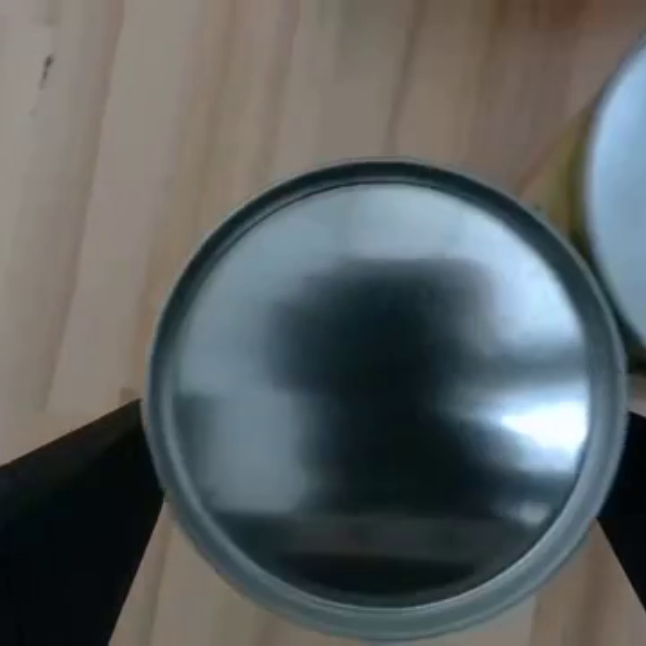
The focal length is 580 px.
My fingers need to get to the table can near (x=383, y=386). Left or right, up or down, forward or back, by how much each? Roughly 0.4 centimeters to the left, 2.2 centimeters up and 2.7 centimeters back.
